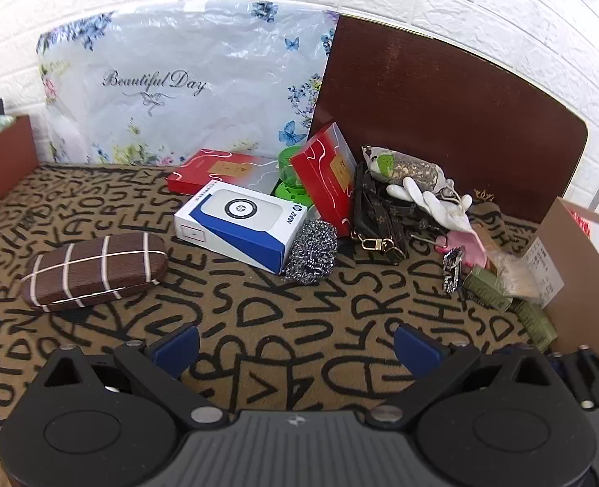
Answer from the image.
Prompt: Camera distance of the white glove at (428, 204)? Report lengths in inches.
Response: Depth: 13.7 inches.

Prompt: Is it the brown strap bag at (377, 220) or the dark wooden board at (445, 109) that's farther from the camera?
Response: The dark wooden board is the more distant one.

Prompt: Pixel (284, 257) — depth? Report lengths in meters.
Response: Roughly 0.280 meters from the viewpoint.

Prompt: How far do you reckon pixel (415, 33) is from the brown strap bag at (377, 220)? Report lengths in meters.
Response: 0.256 meters

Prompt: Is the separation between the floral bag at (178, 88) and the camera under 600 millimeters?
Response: yes

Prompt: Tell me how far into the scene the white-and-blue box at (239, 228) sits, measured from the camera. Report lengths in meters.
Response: Somewhere near 0.280 meters.

